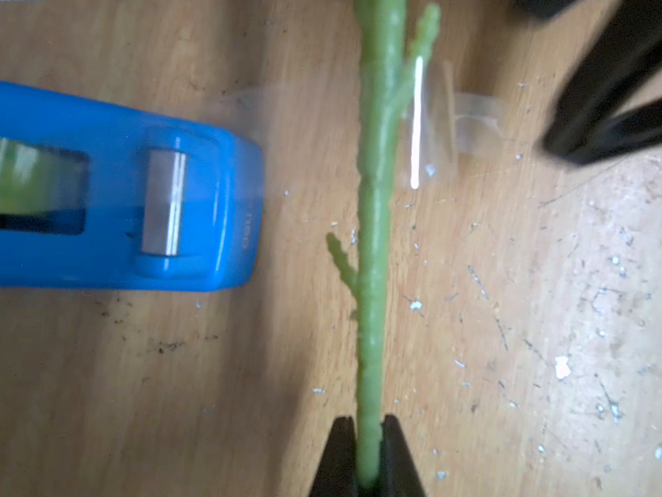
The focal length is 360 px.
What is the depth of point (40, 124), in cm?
9.5
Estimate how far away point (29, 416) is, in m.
0.135
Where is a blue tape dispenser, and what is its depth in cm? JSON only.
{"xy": [0, 183], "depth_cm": 8.7}
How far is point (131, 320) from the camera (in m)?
0.134
